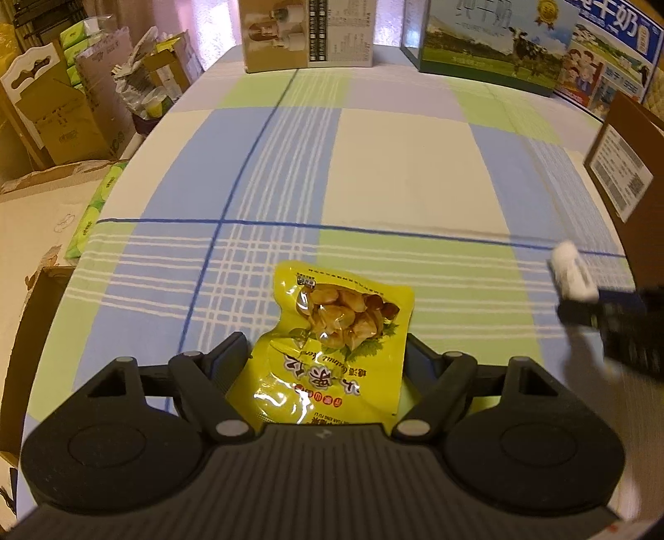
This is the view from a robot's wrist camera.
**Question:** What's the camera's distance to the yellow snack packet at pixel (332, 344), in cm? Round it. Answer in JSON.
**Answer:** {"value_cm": 14}

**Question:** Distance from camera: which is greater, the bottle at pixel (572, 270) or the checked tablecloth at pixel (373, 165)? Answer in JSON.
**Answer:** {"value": "checked tablecloth"}

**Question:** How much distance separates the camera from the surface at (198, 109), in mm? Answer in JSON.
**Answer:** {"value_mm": 314}

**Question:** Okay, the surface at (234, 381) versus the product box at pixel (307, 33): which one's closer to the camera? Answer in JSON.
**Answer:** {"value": "surface at (234, 381)"}

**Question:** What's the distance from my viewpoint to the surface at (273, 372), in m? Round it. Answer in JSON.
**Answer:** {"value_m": 0.14}

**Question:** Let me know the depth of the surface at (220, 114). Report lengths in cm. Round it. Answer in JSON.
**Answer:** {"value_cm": 30}

